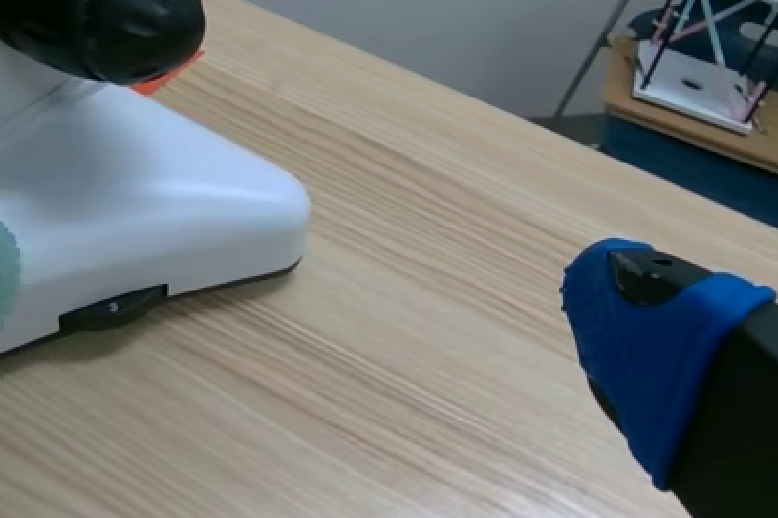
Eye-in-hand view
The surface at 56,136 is 6.3 cm above the tabletop.
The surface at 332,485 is 0.0 cm above the tabletop.
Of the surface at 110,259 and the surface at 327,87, the surface at 110,259 is higher.
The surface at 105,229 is 5.1 cm above the tabletop.
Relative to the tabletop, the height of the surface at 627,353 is 18.4 cm.
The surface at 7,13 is 12.2 cm above the tabletop.
